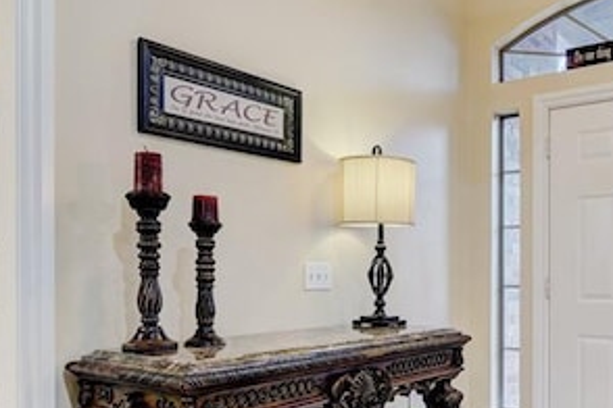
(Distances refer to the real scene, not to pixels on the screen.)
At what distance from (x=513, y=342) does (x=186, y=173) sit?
211cm

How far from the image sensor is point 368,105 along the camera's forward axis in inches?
119

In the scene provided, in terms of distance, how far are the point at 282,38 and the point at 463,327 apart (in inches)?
74.4

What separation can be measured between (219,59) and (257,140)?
30 centimetres

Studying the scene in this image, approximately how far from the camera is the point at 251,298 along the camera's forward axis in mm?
2377

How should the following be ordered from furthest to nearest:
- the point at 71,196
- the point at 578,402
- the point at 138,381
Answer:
the point at 578,402 → the point at 71,196 → the point at 138,381

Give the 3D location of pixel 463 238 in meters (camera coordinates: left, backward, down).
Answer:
(-0.93, -3.52, 0.20)

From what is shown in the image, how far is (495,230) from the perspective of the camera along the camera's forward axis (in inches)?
137

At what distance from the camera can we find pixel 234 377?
1.61 metres

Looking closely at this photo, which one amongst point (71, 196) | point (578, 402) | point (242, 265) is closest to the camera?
point (71, 196)

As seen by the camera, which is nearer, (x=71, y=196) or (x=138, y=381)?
(x=138, y=381)

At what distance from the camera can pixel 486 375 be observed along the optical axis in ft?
11.0

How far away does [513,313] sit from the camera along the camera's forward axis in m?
3.36

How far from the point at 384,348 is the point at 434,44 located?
2031mm

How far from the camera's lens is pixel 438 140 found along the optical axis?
136 inches

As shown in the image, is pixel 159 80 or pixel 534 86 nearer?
pixel 159 80

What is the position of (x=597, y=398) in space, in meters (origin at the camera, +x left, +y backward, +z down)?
(-1.53, -2.89, 1.02)

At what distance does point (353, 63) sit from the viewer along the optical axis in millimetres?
2964

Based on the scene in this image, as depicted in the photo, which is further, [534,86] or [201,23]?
[534,86]

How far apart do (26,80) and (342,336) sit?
1205 mm

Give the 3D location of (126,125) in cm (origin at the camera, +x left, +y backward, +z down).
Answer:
(53, -211, -22)

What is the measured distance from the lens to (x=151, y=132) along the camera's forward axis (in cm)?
216

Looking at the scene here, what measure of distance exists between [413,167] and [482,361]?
54.4 inches
